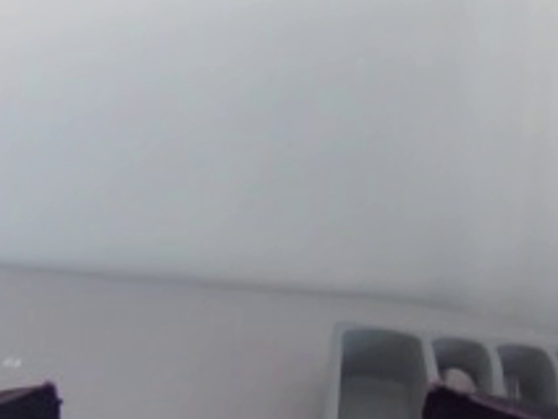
- does the spot at pixel (294, 45) sit further than 100 centimeters away from the lens
Yes or no?
- no
- Between the spot at pixel (229, 336) and the spot at pixel (399, 252), how much farther out is the latter? Roughly is fine.
- around 17 centimeters
- Tell me if the spot at pixel (174, 95) is nearer to the camera than 50 centimeters. Yes or no?
- no
- depth from camera for the spot at pixel (95, 383)
Roughly is fine.
- around 52 centimeters
- What depth does the camera see the spot at pixel (320, 299) at? Roughly is fine.
- around 79 centimeters
- Tell me how far into the scene the spot at pixel (258, 247) sits, measured from the camera. Roughly is fine.
- around 81 centimeters
